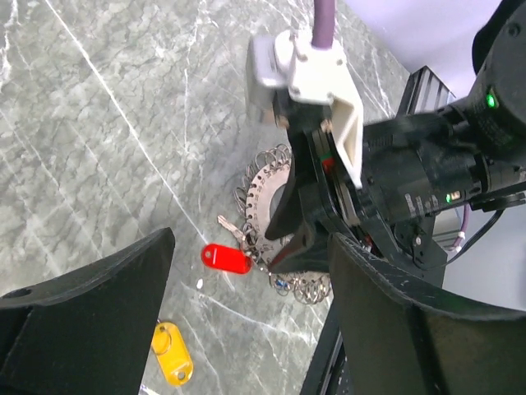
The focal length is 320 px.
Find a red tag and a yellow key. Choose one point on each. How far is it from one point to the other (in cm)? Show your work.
Red tag: at (218, 257), depth ≈ 28.6 cm
Yellow key: at (168, 346), depth ≈ 24.1 cm
Offset across the image ≈ 6.7 cm
Depth offset = 28.6 - 24.1 = 4.5 cm
Total distance = √(offset across the image² + depth offset²) = √(6.7² + 4.5²) = 8.1 cm
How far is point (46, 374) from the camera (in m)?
0.067
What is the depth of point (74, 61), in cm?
27.5
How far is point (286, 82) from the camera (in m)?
0.129
